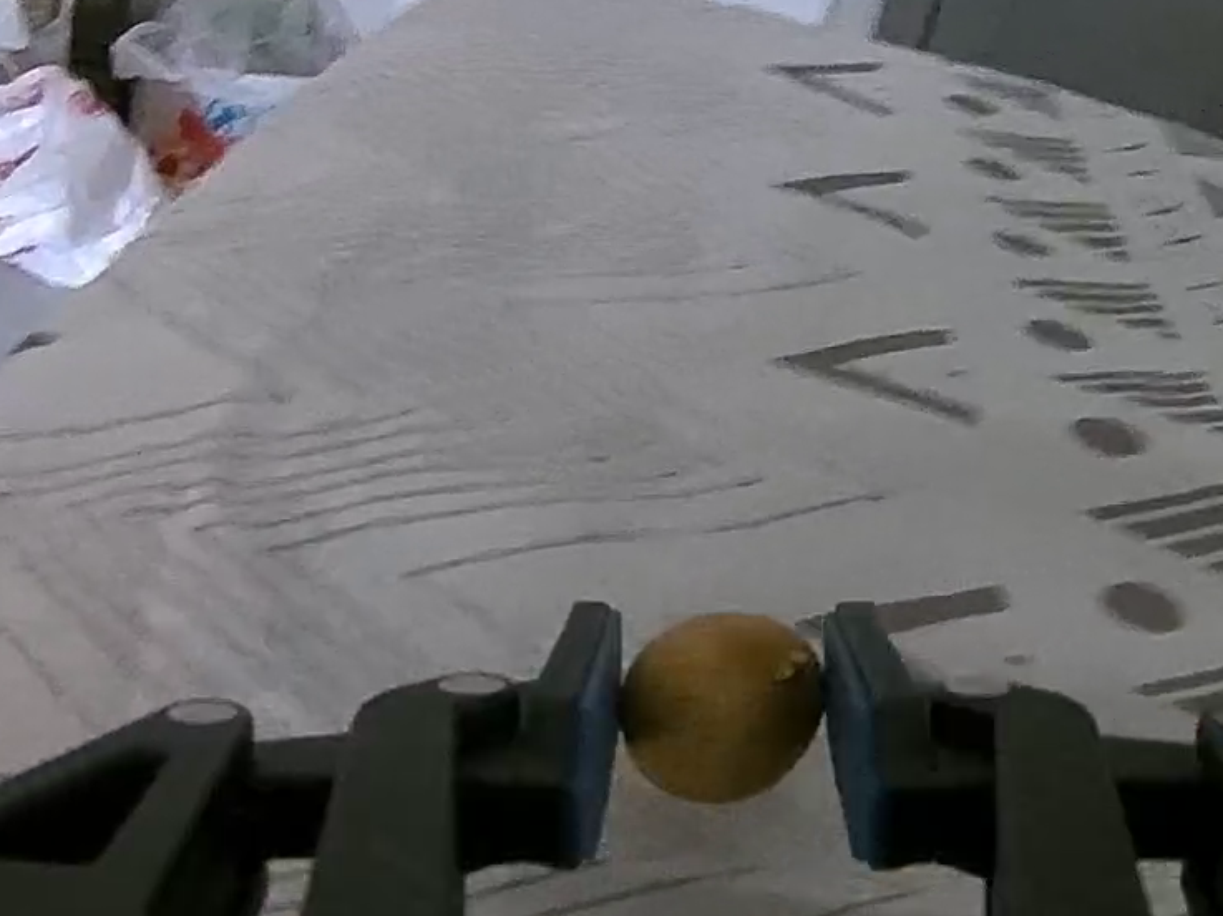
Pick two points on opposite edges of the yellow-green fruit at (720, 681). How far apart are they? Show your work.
Real size ≈ 2.1 cm
Endpoints: (720, 614), (720, 802)
Size in pixels = 802 - 614 = 188 px
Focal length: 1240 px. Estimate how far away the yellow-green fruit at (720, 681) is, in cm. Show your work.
Distance from the camera = focal length × real size / size in pixels = 1240 × 2.1 / 188 = 13.9 cm
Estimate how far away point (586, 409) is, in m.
0.248
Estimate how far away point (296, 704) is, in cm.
17.4
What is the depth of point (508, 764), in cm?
9.6
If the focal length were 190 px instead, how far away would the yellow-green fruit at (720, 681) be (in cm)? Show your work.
Distance from the camera = focal length × real size / size in pixels = 190 × 2.1 / 188 = 2.1 cm
